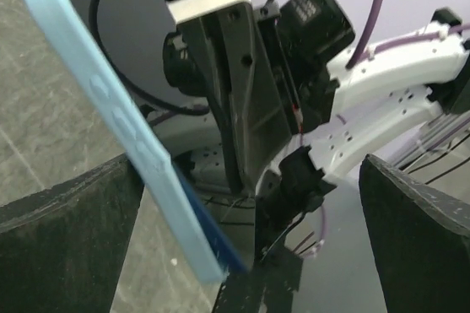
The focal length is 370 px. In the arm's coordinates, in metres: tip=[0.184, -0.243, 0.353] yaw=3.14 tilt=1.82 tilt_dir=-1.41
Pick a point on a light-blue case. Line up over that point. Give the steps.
Light-blue case: pixel (55, 14)
Spot straight below the gripper: below the image
Gap right in the image ~ -0.078 m
Gap up in the image ~ -0.019 m, after correcting for the viewing angle (in raw pixels, the point is above the landing spot)
Image right, in the arm's axes = (cos(yaw), sin(yaw)) = (cos(3.14), sin(3.14)) = (-1.000, 0.002)
Image up, in the arm's axes = (-sin(yaw), cos(yaw)) = (-0.002, -1.000)
Move = gap right * image right + gap up * image up = -0.078 * (-1.000, 0.002) + (-0.019) * (-0.002, -1.000) = (0.078, 0.019) m
Goal = tip + move = (0.184, -0.243) + (0.078, 0.019) = (0.262, -0.224) m
Distance to move = sqrt(0.078**2 + 0.019**2) = 0.080 m
Lined up before the move (within 0.02 m)? 0.080 >= 0.02, so no
